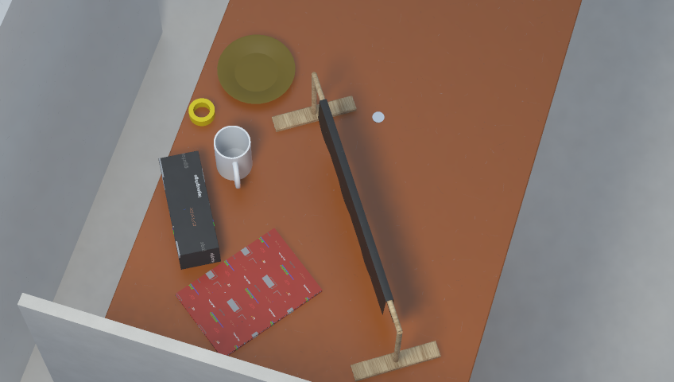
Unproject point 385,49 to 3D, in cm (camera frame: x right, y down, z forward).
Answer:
(9.5, -27.5, 330.2)

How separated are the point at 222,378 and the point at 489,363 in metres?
1.395

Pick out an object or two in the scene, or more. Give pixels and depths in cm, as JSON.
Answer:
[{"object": "box", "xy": [189, 210], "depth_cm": 308.4}]

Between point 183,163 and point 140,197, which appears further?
point 140,197

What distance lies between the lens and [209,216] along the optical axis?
10.105ft

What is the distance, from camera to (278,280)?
10.161 ft

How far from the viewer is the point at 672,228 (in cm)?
397.4

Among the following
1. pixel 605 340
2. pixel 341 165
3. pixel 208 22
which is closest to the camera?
pixel 341 165

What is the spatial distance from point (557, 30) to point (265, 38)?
57.3 cm

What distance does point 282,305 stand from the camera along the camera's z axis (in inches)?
121.16

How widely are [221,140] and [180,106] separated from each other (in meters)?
0.953

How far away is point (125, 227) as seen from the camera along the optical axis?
3960mm

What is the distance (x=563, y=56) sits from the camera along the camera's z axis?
330.1 cm

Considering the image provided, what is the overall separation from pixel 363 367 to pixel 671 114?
1.400m

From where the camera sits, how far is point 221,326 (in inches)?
120.48

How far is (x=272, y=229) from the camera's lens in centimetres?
313.7

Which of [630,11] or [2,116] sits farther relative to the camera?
[630,11]

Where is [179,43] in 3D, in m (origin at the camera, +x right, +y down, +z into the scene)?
(-0.387, -0.361, 4.157)
